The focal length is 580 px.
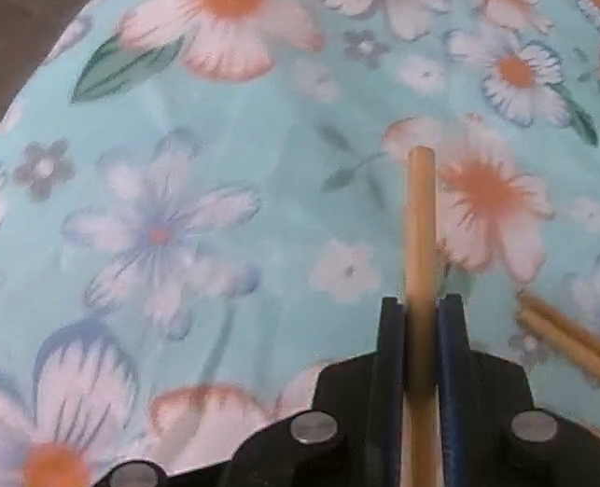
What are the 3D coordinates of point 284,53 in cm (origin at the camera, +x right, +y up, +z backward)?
(-0.6, 5.8, -17.2)

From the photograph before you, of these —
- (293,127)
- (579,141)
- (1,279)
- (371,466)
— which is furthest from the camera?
(579,141)

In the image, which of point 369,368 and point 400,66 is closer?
point 369,368

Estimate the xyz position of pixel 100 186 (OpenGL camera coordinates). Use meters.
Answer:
(-0.052, 0.013, -0.141)

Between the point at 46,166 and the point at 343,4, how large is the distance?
0.118m

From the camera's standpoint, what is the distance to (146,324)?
13.1 centimetres

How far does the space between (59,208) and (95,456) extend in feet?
0.197

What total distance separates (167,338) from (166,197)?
36mm

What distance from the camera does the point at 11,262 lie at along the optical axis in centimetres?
12.9

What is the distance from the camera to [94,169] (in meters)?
0.142

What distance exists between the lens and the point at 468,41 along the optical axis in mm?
215

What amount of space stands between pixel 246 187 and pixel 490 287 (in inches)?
3.12

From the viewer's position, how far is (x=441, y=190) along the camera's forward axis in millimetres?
176

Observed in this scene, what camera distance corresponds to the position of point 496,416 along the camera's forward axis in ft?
0.264

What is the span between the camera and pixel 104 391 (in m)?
0.123

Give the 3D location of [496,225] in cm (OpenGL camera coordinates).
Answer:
(6.4, 0.5, -18.0)

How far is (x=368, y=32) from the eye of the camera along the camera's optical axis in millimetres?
192

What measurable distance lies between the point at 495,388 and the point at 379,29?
148 millimetres

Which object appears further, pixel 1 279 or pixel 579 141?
pixel 579 141

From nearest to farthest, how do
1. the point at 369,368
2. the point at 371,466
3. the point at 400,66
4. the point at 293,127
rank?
the point at 371,466 → the point at 369,368 → the point at 293,127 → the point at 400,66

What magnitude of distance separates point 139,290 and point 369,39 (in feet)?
0.386

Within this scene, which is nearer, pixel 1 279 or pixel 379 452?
pixel 379 452

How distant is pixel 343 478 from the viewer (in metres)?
0.075
